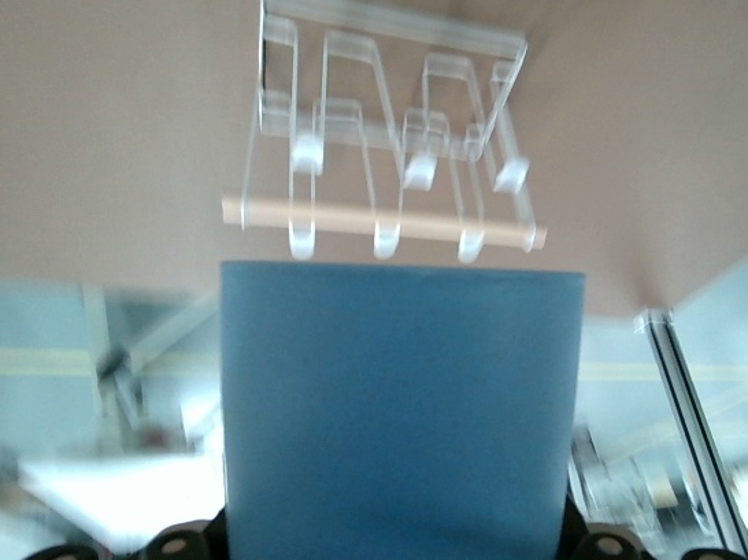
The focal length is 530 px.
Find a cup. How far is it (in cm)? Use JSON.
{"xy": [400, 423], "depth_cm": 8.6}
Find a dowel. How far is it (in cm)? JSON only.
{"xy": [385, 221], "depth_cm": 39.7}
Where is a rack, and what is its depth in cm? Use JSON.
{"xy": [391, 134], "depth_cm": 55.2}
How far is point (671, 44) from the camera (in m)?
0.497
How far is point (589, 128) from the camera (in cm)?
58.0
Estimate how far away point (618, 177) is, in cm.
66.0
